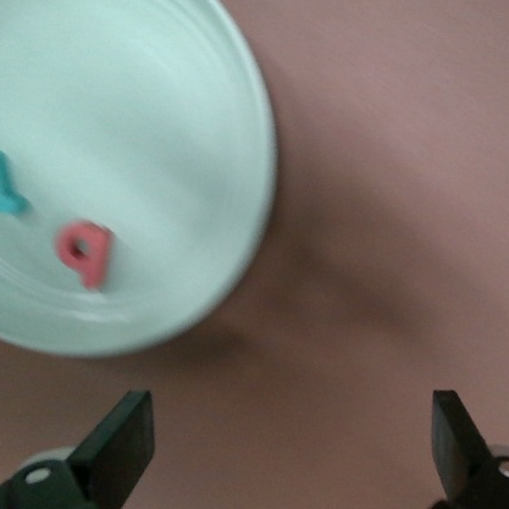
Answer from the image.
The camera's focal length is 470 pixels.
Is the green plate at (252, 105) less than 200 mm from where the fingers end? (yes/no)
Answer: Yes
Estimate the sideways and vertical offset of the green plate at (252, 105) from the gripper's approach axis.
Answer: Left: 21 mm / up: 109 mm
